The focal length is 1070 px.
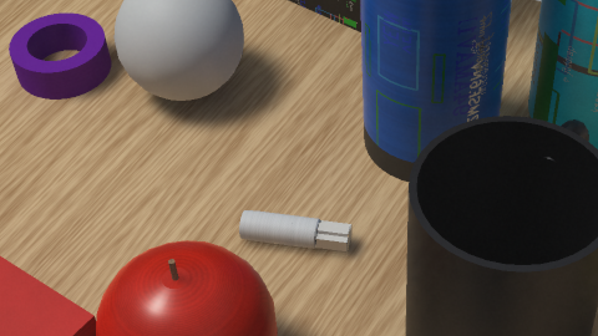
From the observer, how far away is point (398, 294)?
486mm

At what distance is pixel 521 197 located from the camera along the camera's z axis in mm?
443

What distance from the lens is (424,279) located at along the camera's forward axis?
397 millimetres

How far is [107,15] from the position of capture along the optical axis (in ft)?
2.107

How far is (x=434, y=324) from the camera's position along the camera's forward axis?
408mm

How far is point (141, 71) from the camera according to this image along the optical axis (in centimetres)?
55.1

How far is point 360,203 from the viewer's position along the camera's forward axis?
0.527 metres

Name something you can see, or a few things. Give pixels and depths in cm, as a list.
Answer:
- plug [294, 230]: 50.0 cm
